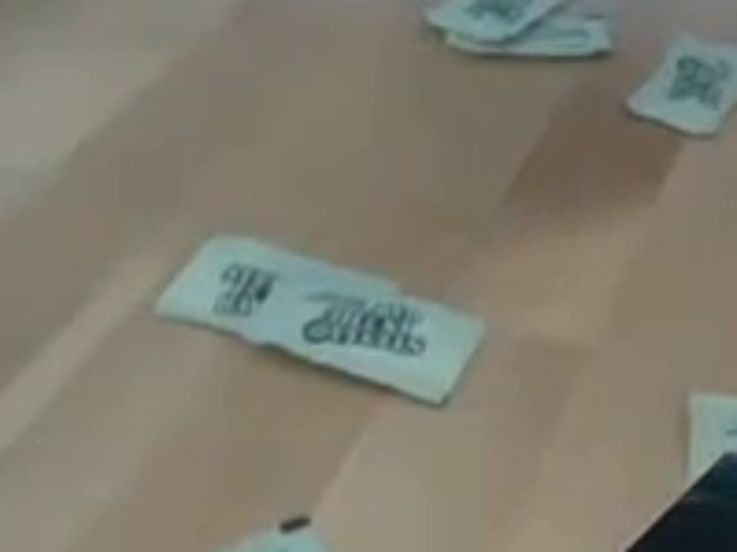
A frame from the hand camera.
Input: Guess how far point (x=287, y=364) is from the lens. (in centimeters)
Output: 34.5 cm
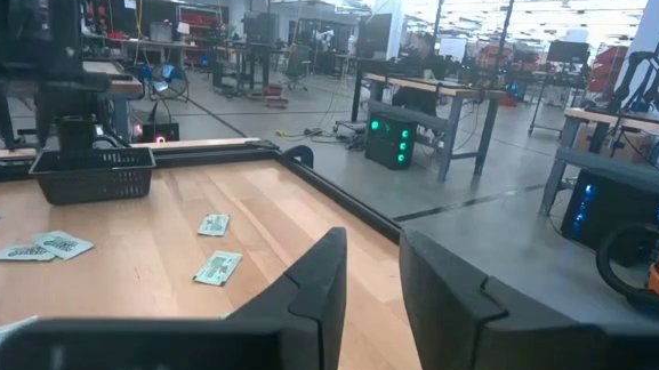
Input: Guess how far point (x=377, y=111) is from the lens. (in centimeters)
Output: 362.9 cm
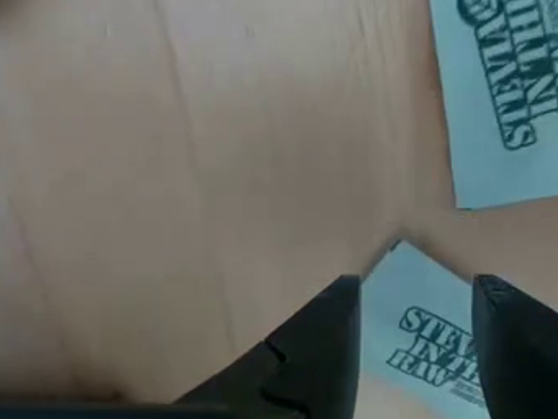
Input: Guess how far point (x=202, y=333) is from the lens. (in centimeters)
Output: 13.5 cm
